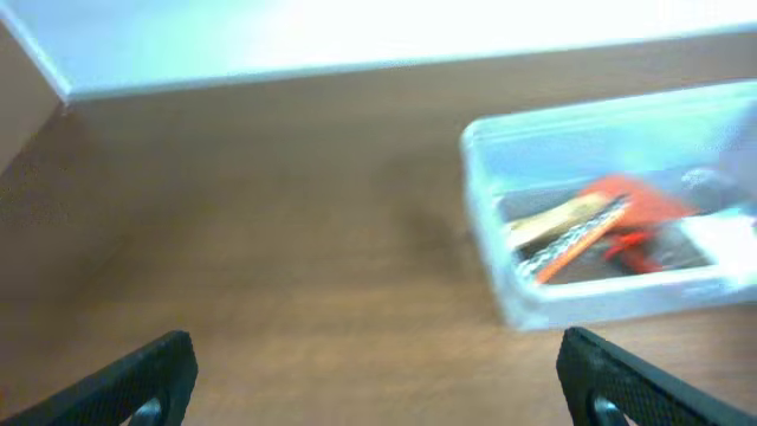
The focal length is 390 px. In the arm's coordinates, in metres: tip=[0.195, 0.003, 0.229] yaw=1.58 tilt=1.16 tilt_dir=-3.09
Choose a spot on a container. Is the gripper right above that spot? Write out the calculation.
Container: pixel (674, 137)
Spot straight below the gripper: below the picture
Gap right in the picture ≈ 0.292 m
Gap up in the picture ≈ 0.284 m
Picture right, in the arm's axes = (cos(yaw), sin(yaw)) = (cos(1.58), sin(1.58)) = (-0.009, 1.000)
Picture up, in the arm's axes = (-sin(yaw), cos(yaw)) = (-1.000, -0.009)
Move = gap right × picture right + gap up × picture up = 0.292 × (-0.009, 1.000) + 0.284 × (-1.000, -0.009) = (-0.287, 0.289) m
Target = tip + move = (0.195, 0.003) + (-0.287, 0.289) = (-0.092, 0.292) m
Distance to move = √((-0.287)² + 0.289²) = 0.407 m
Lined up (within 0.02 m)? 0.407 ≥ 0.02, so no
